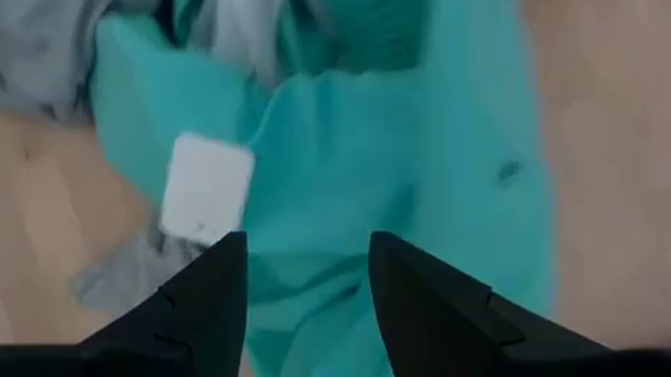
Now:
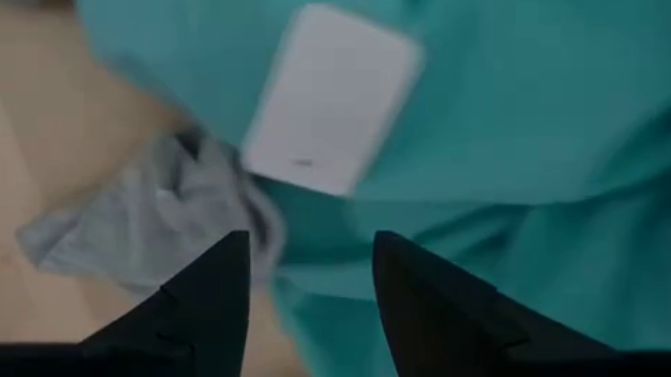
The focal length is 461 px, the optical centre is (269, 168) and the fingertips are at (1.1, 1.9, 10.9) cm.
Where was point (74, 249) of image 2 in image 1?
[101, 291]
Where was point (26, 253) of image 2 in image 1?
[74, 295]
